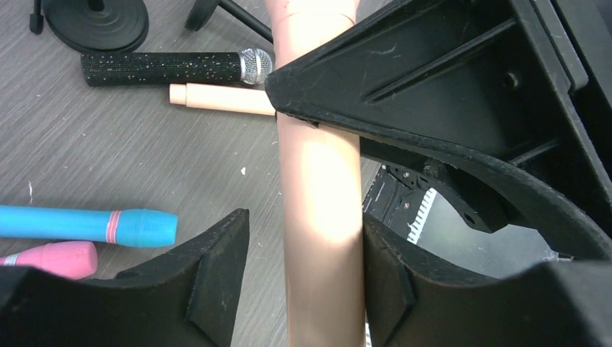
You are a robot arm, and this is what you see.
Q1. Is the pink stick at (47,259) or point (203,244) the nearer one?
A1. point (203,244)

Q2. quick q: point (345,149) under 200 mm from the cam? Answer yes or no.
A2. yes

Q3. Estimate how far from the lens point (436,107) is.
A3. 105 mm

Q4. distance from camera to point (281,131)?
A4. 122 mm

Q5. Which is more close to camera, point (358,319) or point (138,170)?
A5. point (358,319)

